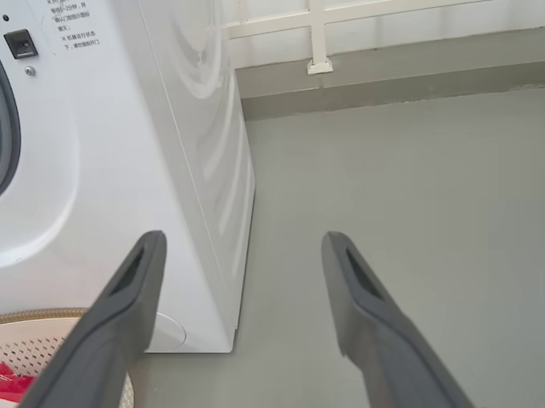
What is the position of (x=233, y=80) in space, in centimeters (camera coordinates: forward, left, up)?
(68.0, 6.6, 21.8)

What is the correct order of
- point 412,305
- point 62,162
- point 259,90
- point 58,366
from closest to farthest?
point 58,366, point 62,162, point 412,305, point 259,90

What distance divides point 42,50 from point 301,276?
494mm

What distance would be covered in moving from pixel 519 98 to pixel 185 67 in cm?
88.9

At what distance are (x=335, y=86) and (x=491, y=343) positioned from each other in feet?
2.297

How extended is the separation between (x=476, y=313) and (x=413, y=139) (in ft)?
1.468

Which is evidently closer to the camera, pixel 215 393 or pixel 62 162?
pixel 62 162

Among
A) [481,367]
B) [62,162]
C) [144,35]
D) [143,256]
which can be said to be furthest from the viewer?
[481,367]

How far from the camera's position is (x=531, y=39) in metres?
1.064

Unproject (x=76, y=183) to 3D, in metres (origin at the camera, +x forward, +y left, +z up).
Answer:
(0.363, 0.187, 0.019)

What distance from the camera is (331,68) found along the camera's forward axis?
1096 mm

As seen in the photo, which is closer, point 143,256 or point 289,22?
point 143,256

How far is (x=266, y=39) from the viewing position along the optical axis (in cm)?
111.9

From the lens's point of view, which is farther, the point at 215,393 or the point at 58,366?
the point at 215,393

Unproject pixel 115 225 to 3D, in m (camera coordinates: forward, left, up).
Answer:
(0.396, 0.161, -0.022)

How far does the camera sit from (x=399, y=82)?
101.6cm

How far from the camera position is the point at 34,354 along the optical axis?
0.532 meters

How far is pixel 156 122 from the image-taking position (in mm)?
331

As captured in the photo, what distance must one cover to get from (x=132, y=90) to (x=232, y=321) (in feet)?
1.168

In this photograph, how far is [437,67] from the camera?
1.028 metres

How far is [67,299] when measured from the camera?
19.05 inches

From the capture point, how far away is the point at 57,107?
0.328 meters

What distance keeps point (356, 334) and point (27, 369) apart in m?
0.626
